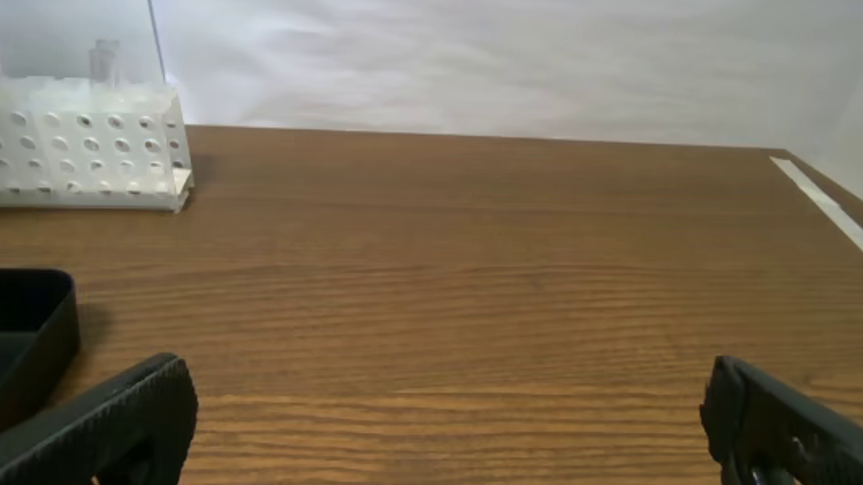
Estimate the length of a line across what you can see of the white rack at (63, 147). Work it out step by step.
True span ≈ 10.2 cm
Opposite edges: (61, 205), (62, 79)
Apparent span = sqrt((62 - 61)^2 + (205 - 79)^2) = 126 px
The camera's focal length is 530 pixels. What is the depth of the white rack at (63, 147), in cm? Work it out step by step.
Distance = focal length * true span / apparent span = 530 * 10.2 / 126 = 42.9 cm
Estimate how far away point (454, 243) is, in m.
0.450
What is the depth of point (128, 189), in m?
0.437
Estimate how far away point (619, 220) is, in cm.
51.0
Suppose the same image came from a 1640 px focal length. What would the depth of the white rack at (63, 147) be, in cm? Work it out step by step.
Distance = focal length * true span / apparent span = 1640 * 10.2 / 126 = 132.8 cm
